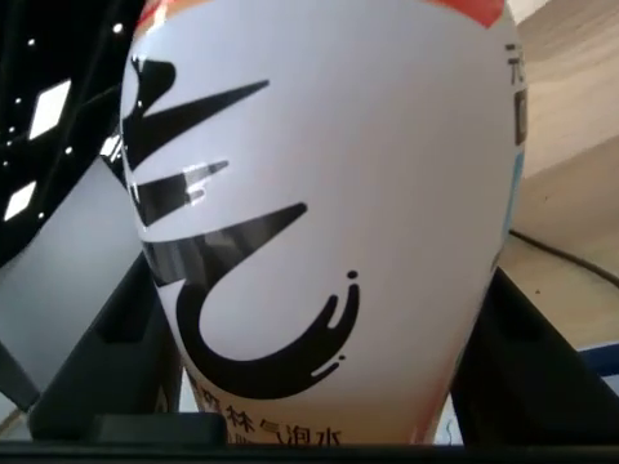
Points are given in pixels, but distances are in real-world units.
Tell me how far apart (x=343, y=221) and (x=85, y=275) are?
791 mm

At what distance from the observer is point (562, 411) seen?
0.229 feet

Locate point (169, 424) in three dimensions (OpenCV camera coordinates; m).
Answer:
(-0.021, 0.029, 0.061)

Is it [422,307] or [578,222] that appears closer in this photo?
[422,307]

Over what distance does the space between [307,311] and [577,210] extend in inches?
15.24

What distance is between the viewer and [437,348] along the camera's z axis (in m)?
0.076

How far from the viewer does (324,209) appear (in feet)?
0.200

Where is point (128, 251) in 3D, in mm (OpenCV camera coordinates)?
(-297, 34, 672)

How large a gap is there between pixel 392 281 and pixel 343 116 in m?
0.026

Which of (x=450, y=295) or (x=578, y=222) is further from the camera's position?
(x=578, y=222)

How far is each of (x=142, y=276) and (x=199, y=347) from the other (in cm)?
3.0

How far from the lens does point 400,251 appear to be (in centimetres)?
6.5

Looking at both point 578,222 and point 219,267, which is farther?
point 578,222

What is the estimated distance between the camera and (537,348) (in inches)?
3.23

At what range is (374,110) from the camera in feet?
0.188

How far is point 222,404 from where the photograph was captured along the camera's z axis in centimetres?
7.9

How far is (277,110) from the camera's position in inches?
2.25

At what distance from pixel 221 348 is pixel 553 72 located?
432mm

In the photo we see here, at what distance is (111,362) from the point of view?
0.075 meters

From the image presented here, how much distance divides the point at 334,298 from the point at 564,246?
35.4 cm

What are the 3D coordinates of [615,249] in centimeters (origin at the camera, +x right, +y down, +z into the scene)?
(21.7, 1.3, 32.0)
